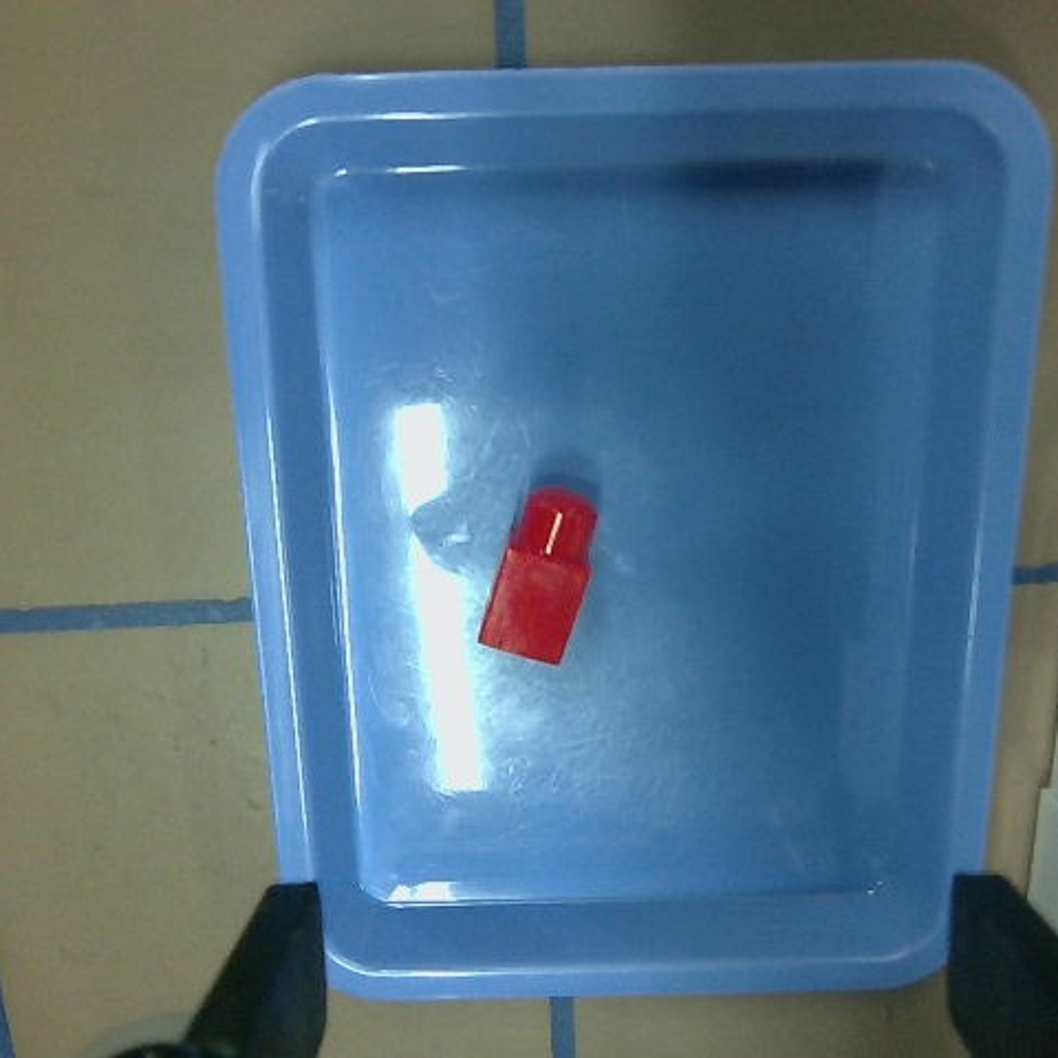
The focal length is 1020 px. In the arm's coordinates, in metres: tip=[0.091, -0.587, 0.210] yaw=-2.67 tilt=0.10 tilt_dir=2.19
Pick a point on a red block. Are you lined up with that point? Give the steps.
Red block: pixel (536, 596)
Spot straight below the gripper: (582, 585)
Error right in the image ≈ -0.015 m
Error up in the image ≈ -0.003 m
Image right, in the arm's axes = (cos(yaw), sin(yaw)) = (cos(-2.67), sin(-2.67)) = (-0.891, -0.454)
Image up, in the arm's axes = (-sin(yaw), cos(yaw)) = (0.454, -0.891)
Move = error right × image right + error up × image up = -0.015 × (-0.891, -0.454) + (-0.003) × (0.454, -0.891) = (0.012, 0.009) m
Goal = tip + move = (0.091, -0.587) + (0.012, 0.009) = (0.103, -0.578) m
Length of the move = √(0.012² + 0.009²) = 0.015 m
Lined up (within 0.02 m)? 0.015 < 0.02, so yes
